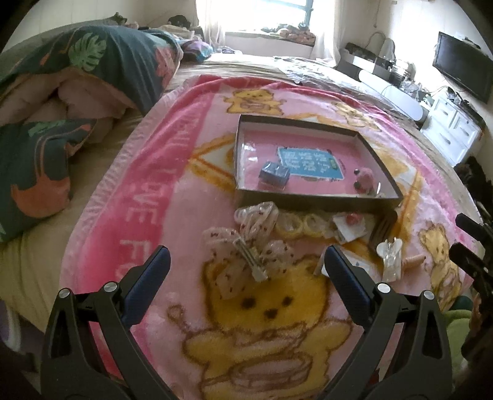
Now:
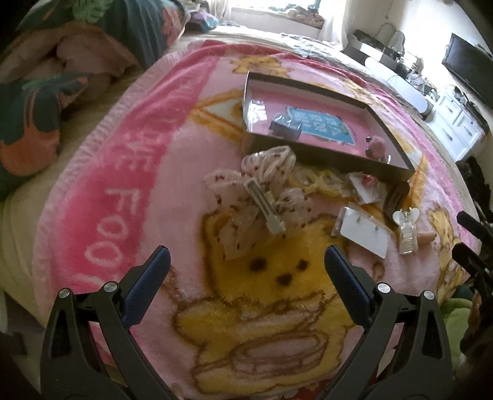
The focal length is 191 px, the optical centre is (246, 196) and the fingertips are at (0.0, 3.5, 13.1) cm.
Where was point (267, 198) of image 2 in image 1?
[251, 253]
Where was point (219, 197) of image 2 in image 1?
[214, 251]
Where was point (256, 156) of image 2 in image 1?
[244, 212]
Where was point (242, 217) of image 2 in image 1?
[233, 267]
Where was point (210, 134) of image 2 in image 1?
[206, 185]
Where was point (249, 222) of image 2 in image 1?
[238, 272]
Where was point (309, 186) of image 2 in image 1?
[294, 231]
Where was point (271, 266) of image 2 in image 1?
[259, 303]
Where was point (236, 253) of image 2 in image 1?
[229, 295]
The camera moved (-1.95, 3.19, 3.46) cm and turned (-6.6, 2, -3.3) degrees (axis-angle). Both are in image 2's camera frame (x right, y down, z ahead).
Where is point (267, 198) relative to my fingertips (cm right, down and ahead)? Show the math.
In image 1: (251, 253)
Lens distortion: small
Without the rotation = (251, 253) rotated by (6.6, -2, 3.3) degrees = (242, 230)
Disparity in y = 230 - 198 = 32 px
Pixels from centre = 230 - 196 = 34 px
Depth = (focal length * move down - pixels from centre * move ahead) / disparity = (191 * 3.19 - 34 * 3.46) / 32 = (609.29 - 117.64) / 32 = 491.65 / 32 = 15.4 cm
Right of the camera = (x - centre x) * depth / focal length = (267 - 246) * 15.4 / 191 = 1.7 cm
Down from the camera = (y - centre y) * depth / focal length = (198 - 196) * 15.4 / 191 = 0.2 cm
From the fingertips = (right, down, depth) - fingertips = (1.7, 0.2, 15.4) - (0.0, 3.5, 13.1) = (1.7, -3.3, 2.3) cm
Is that point where the fingertips would close? no
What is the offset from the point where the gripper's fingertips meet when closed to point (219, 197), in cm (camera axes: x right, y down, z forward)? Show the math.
In image 1: (214, 251)
Lens distortion: too large to triangulate
Depth by eye: about 15.8 cm
Right of the camera = (x - centre x) * depth / focal length = (219 - 246) * 15.8 / 191 = -2.2 cm
Down from the camera = (y - centre y) * depth / focal length = (197 - 196) * 15.8 / 191 = 0.1 cm
From the fingertips = (right, down, depth) - fingertips = (-2.2, 0.1, 15.8) - (0.0, 3.5, 13.1) = (-2.2, -3.4, 2.7) cm
Is that point where the fingertips would close? no
